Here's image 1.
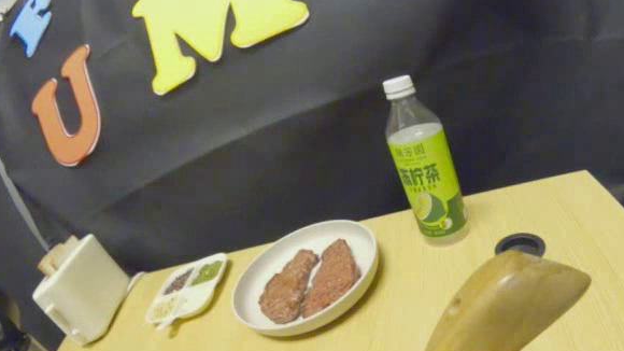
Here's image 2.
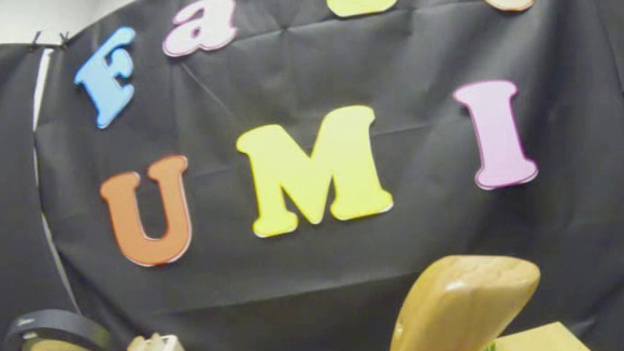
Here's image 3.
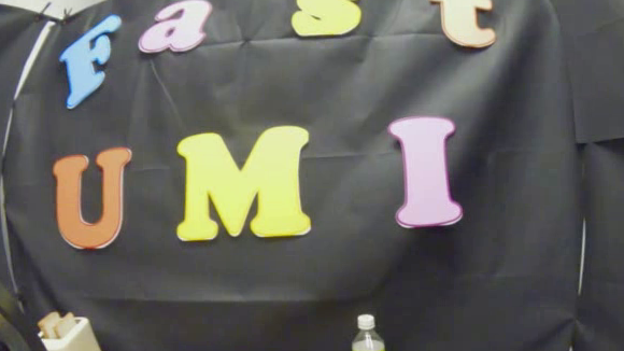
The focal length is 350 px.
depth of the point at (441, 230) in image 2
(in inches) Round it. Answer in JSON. {"value_in": 31}
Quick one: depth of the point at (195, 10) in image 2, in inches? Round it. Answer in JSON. {"value_in": 38}
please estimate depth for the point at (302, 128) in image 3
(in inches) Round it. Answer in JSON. {"value_in": 36}
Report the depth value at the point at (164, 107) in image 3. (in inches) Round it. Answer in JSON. {"value_in": 37}
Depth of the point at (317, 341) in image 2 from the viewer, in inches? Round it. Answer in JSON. {"value_in": 32}
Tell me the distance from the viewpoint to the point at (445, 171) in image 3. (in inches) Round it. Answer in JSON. {"value_in": 33}
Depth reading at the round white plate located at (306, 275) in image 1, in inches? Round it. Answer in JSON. {"value_in": 17}
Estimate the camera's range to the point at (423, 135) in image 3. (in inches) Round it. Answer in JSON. {"value_in": 34}
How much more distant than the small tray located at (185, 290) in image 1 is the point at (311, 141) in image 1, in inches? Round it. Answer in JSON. {"value_in": 3}
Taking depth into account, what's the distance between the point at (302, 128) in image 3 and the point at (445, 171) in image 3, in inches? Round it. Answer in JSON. {"value_in": 15}
